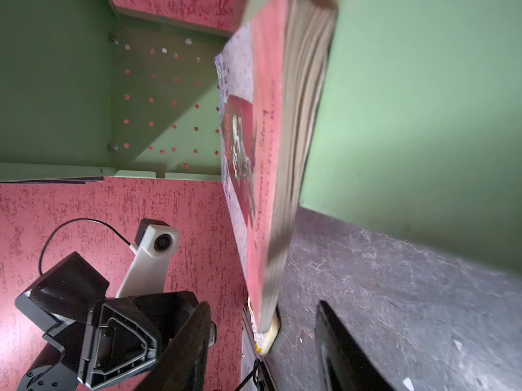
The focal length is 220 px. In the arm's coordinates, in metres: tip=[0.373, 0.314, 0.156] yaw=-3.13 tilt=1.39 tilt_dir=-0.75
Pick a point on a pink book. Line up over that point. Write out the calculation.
Pink book: pixel (270, 63)
Going straight down, the gripper lands at: (484, 297)
Error right in the picture ≈ 0.046 m, after correcting for the viewing angle (in raw pixels, the point is left of the landing spot)
Error up in the picture ≈ 0.079 m
Picture right, in the arm's axes = (cos(yaw), sin(yaw)) = (cos(-3.13), sin(-3.13)) = (-1.000, -0.012)
Picture up, in the arm's axes = (-sin(yaw), cos(yaw)) = (0.012, -1.000)
Move = error right · picture right + error up · picture up = 0.046 · (-1.000, -0.012) + 0.079 · (0.012, -1.000) = (-0.045, -0.080) m
New position = tip + move = (0.373, 0.314) + (-0.045, -0.080) = (0.328, 0.234) m
Length of the move = √((-0.045)² + (-0.080)²) = 0.092 m
Lined up before moving (within 0.02 m)? 0.092 ≥ 0.02, so no
